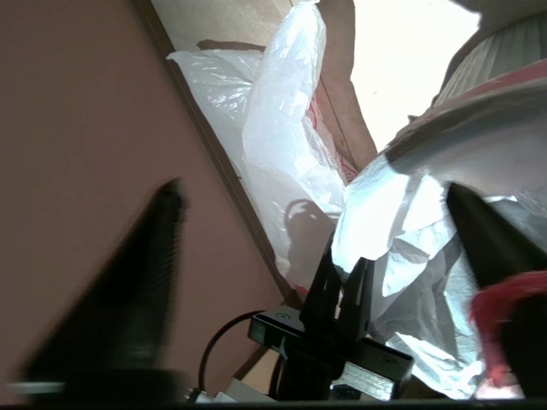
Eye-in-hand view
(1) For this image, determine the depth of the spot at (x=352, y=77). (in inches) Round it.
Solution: 19
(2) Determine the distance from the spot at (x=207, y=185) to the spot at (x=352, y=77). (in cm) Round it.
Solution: 41
